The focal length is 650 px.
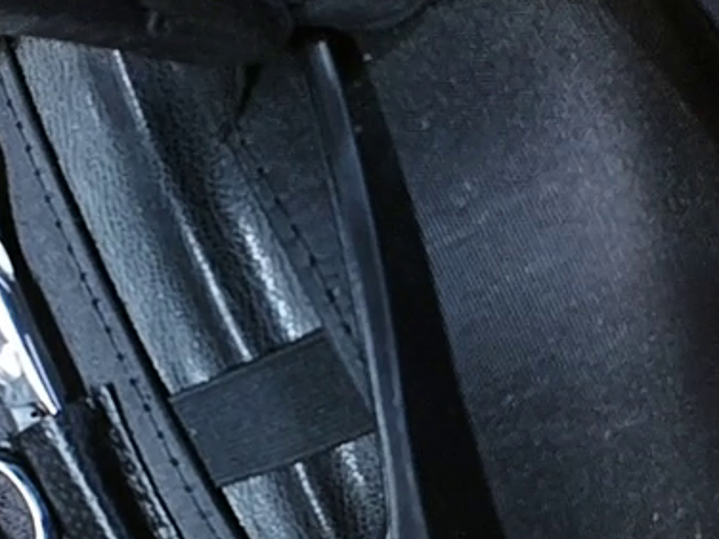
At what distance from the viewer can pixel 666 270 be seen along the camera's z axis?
0.090m

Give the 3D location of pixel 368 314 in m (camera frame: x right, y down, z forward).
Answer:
(0.001, 0.006, 0.093)

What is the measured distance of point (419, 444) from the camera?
0.092 metres

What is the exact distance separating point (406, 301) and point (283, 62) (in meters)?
0.041

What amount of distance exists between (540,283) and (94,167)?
7.5 centimetres

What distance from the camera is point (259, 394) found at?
10.3 cm

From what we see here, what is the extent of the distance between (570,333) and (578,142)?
29 mm

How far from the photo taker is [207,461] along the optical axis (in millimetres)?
104

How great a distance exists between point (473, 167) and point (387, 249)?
1.8cm

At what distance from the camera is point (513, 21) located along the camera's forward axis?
9.2 centimetres

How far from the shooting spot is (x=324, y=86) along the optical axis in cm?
9.4

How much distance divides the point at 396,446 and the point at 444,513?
1.5 cm

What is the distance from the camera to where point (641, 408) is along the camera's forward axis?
9.2cm

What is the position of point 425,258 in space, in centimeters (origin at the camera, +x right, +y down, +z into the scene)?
(1.0, -0.2, 9.5)

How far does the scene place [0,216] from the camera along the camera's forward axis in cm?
10.7

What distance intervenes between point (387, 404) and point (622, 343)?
0.037 metres

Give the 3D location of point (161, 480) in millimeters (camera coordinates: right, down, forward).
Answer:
(-35, 36, 105)

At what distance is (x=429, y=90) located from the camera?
9.5 cm
